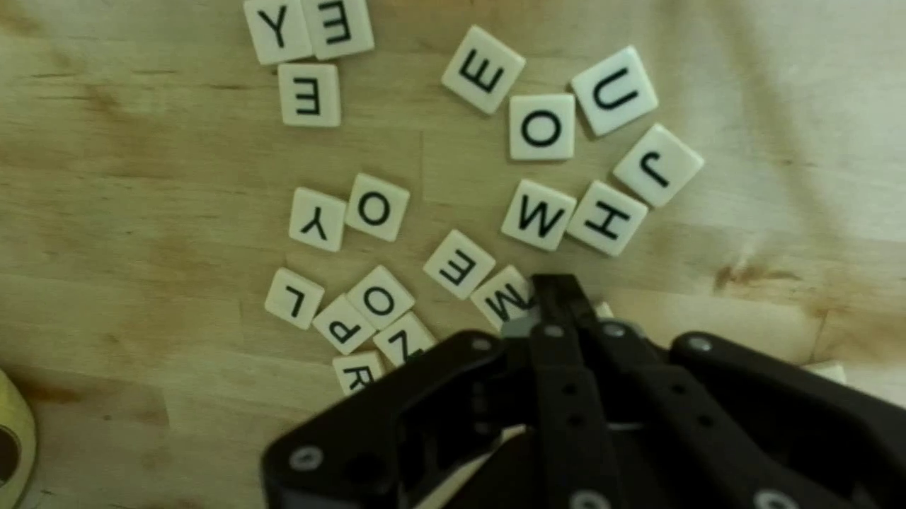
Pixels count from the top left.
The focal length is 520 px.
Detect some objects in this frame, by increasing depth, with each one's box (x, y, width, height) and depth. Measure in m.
white letter tile: [571, 46, 87, 90], 0.146 m
white letter tile: [614, 124, 90, 83], 0.151 m
white letter tile: [442, 25, 83, 90], 0.152 m
white letter tile: [510, 93, 65, 67], 0.154 m
white letter tile: [568, 181, 80, 76], 0.160 m
white letter tile: [278, 64, 63, 63], 0.163 m
white letter tile: [501, 180, 75, 71], 0.163 m
white letter tile: [345, 173, 65, 69], 0.173 m
white letter tile: [423, 230, 73, 70], 0.175 m
white letter tile: [471, 266, 65, 65], 0.177 m
white letter tile: [289, 187, 57, 65], 0.178 m
white letter tile: [347, 266, 68, 64], 0.185 m
white letter tile: [374, 312, 62, 55], 0.189 m
white letter tile: [265, 268, 59, 62], 0.192 m
white letter tile: [313, 295, 63, 60], 0.192 m
white letter tile: [332, 351, 52, 45], 0.199 m
yellow tape roll: [0, 371, 36, 138], 0.237 m

